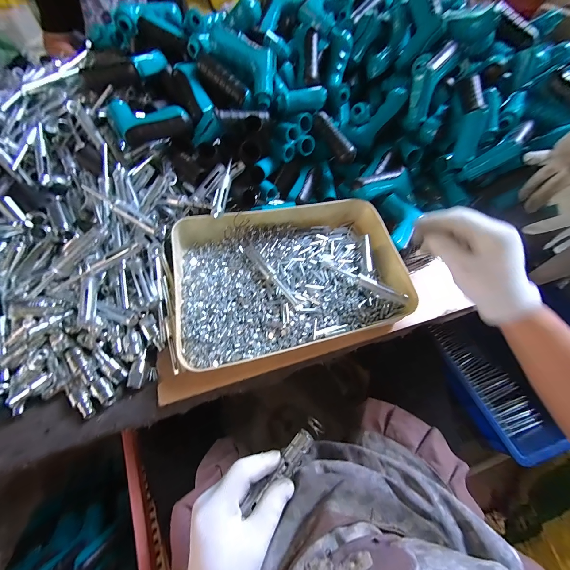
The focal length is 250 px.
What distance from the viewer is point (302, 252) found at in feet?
1.352

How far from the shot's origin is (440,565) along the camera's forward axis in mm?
202

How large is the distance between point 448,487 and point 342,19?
884mm

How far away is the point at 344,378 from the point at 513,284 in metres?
0.675

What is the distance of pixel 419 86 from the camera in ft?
1.371

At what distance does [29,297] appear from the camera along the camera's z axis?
12.87 inches

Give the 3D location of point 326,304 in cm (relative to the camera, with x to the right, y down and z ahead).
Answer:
(5.8, 2.7, 34.5)

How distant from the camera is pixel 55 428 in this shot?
0.308m

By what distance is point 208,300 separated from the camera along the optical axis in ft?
1.116

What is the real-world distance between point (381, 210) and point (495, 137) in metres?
0.242

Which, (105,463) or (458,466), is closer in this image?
(458,466)

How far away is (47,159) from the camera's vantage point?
42.3cm

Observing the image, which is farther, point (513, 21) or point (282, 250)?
point (513, 21)

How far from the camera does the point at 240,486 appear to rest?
0.767 ft

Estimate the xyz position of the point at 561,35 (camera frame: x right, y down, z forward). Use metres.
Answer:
(0.600, -0.541, 0.536)

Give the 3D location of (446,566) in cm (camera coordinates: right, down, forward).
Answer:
(13.1, 22.8, 20.0)

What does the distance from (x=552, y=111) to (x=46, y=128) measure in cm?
88.3

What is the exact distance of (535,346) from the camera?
254 mm

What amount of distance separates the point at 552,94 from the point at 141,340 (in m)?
0.769

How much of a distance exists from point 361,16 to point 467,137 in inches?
12.85

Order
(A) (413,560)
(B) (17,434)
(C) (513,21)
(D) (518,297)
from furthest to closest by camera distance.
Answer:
(C) (513,21) → (B) (17,434) → (D) (518,297) → (A) (413,560)

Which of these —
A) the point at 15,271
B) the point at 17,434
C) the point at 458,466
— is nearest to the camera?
the point at 17,434

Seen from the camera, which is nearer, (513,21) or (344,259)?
(344,259)
